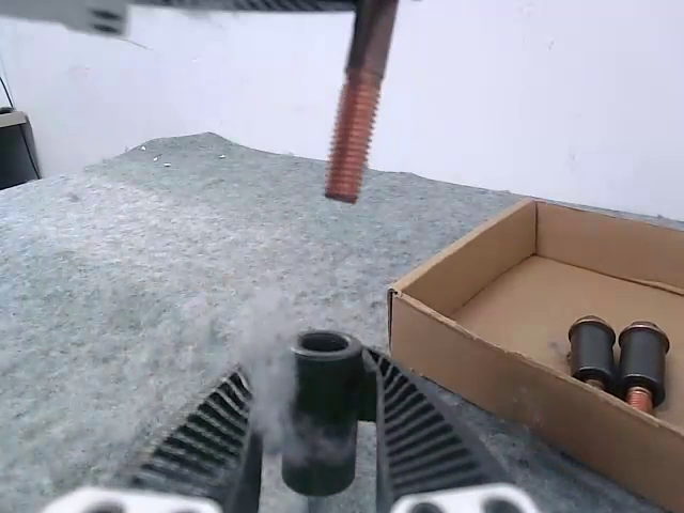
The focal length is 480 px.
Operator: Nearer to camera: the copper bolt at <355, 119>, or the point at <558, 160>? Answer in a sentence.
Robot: The copper bolt at <355, 119> is closer.
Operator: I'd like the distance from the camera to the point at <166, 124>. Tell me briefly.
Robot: Somewhere near 0.706 meters.
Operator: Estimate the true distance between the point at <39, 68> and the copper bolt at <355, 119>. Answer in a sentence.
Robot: It's about 1.000 meters.
